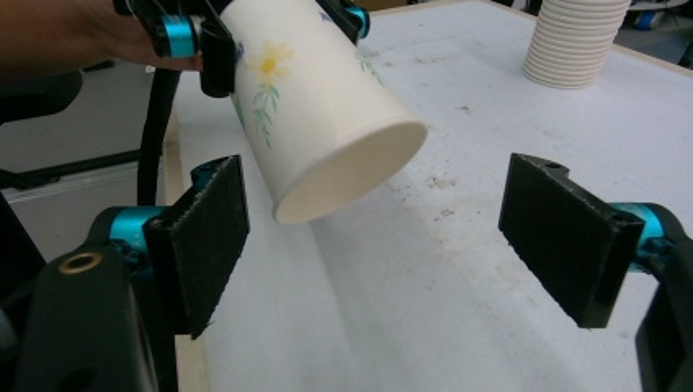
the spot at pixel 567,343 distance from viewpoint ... 0.170 meters
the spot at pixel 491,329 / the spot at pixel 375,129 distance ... 0.125 meters
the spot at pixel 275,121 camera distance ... 0.125 meters
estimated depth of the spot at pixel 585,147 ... 0.283 meters
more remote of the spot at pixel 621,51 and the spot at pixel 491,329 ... The spot at pixel 621,51
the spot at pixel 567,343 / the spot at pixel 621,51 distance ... 0.409 meters
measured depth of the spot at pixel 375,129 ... 0.117 meters
